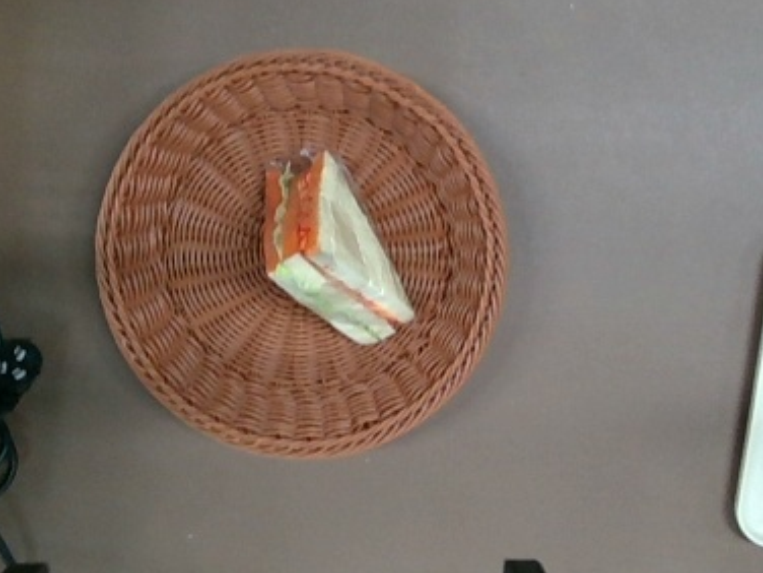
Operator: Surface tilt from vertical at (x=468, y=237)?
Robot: 33°
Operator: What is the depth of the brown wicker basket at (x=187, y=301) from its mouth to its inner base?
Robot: 0.043 m
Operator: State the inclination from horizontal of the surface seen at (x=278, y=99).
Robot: 59°
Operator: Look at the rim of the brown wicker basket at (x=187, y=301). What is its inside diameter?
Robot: 0.272 m
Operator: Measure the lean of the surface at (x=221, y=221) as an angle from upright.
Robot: 88°
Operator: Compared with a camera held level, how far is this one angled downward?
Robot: 81°
